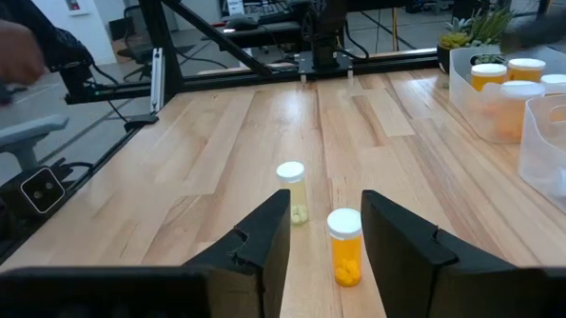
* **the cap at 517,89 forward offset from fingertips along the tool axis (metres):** 0.273
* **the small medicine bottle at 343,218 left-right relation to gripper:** right
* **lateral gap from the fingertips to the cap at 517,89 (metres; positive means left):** -0.249
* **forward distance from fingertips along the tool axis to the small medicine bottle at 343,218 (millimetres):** 97
